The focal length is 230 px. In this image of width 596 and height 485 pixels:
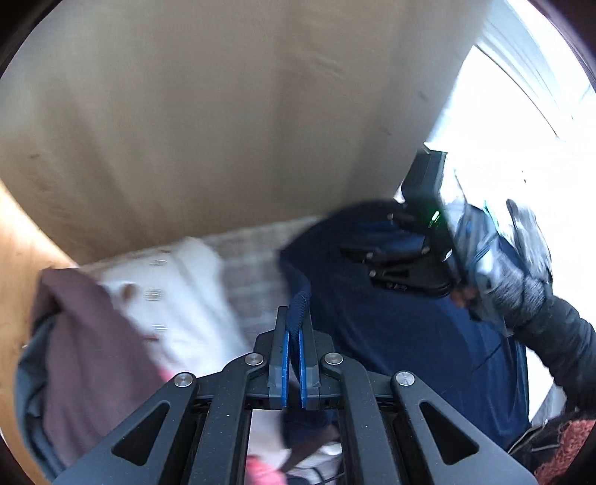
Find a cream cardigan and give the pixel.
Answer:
[174,287]

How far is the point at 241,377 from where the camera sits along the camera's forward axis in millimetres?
64

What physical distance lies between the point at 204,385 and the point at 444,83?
334 mm

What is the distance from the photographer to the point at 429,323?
8.89 inches

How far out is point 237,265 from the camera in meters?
0.282

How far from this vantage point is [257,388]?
63mm

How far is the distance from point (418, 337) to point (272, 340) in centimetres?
20.4

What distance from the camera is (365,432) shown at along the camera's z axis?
0.137 ft

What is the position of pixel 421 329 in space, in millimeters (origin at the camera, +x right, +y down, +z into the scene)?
(143, 88, 220)

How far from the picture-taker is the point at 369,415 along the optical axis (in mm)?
47

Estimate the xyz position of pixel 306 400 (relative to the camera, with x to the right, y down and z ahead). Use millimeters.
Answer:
(4, 47, 61)

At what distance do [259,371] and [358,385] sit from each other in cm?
3.3

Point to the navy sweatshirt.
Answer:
[402, 328]

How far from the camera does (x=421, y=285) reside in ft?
0.541

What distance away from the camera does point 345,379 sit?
6.3 centimetres

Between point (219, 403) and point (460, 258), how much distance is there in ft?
0.613
